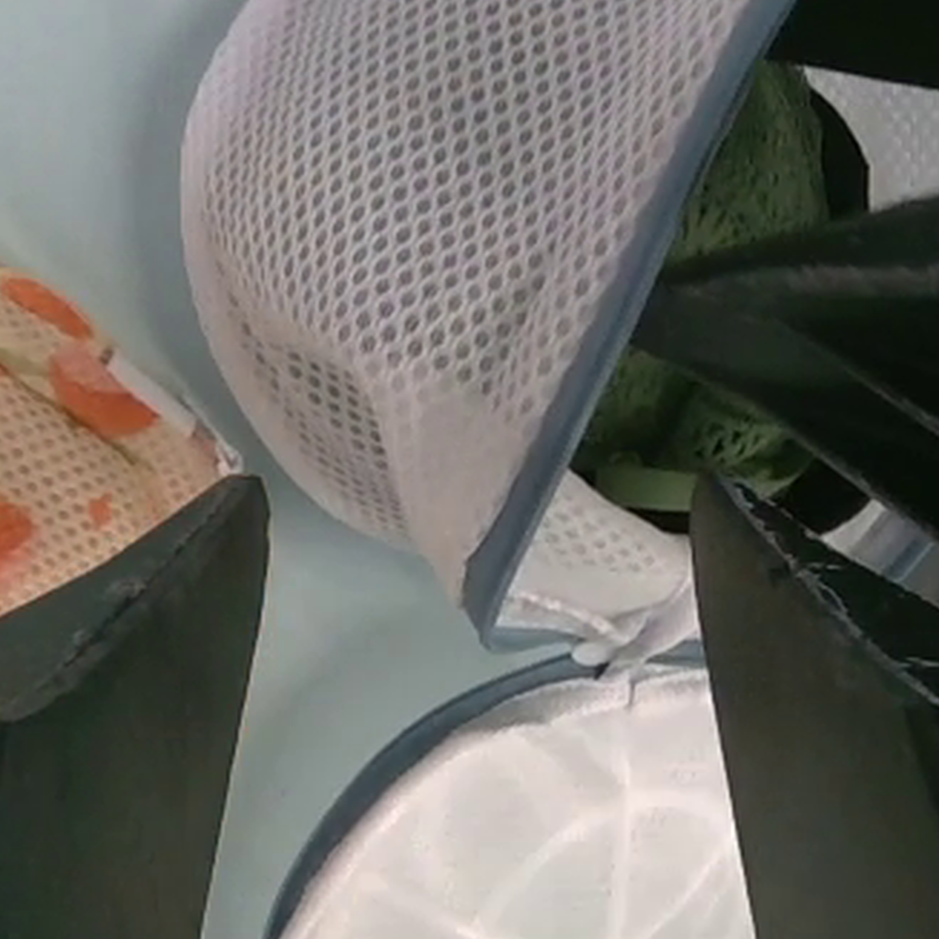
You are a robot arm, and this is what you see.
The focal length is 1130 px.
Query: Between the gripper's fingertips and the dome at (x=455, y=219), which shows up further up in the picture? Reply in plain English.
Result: In the picture, the dome at (x=455, y=219) appears further up.
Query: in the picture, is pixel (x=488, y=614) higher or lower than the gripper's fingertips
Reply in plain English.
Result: Pixel (x=488, y=614) is lower in the picture.
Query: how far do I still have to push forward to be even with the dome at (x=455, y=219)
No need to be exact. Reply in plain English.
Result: In the pointing direction, the distance still to close between the jaws and the dome at (x=455, y=219) is 6 centimeters.
